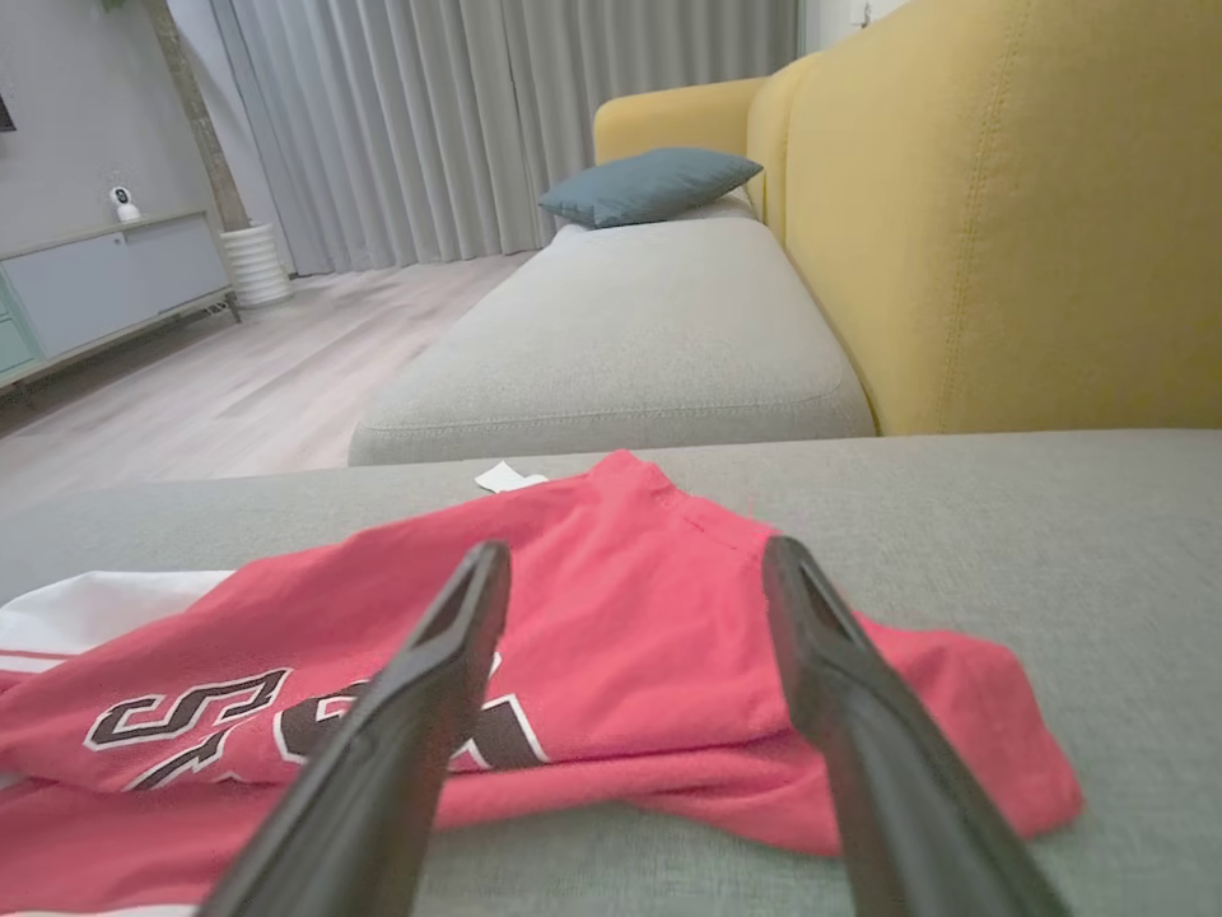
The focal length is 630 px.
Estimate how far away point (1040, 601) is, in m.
0.263
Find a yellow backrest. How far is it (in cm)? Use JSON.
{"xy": [1081, 167], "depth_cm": 41.5}
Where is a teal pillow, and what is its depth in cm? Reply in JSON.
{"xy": [640, 189], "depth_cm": 155.8}
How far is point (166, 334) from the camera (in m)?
2.853
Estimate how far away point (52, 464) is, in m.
1.633
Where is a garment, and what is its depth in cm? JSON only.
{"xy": [92, 704], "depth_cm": 23.6}
